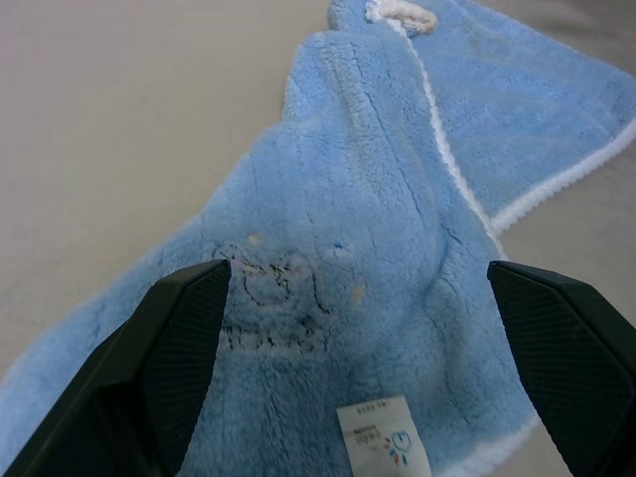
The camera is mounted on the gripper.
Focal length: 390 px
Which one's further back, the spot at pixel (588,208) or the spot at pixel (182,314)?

The spot at pixel (588,208).

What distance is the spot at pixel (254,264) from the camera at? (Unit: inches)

5.0 inches.

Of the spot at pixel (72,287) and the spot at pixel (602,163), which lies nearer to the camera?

The spot at pixel (72,287).

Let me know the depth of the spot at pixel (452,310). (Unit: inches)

5.1 inches.

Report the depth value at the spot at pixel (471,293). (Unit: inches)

5.2 inches.

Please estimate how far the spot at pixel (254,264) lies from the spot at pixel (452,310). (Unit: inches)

2.6 inches.

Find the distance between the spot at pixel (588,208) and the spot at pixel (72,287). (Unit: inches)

9.2 inches.

